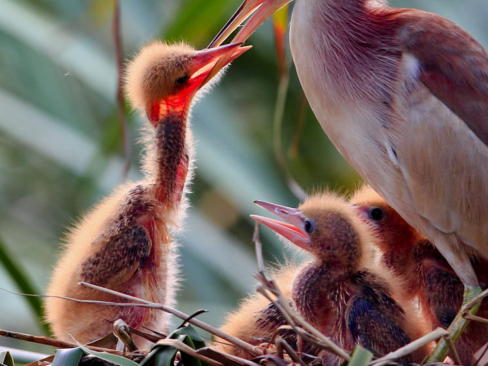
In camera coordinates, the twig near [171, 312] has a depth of 25.2 inches.
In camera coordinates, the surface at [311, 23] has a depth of 29.7 inches.
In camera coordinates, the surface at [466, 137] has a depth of 28.4 inches.
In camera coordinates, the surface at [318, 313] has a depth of 28.9 inches.
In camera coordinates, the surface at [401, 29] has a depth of 29.7 inches.
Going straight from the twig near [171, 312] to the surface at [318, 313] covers 4.8 inches.
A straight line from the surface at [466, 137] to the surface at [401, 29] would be 3.2 inches long.
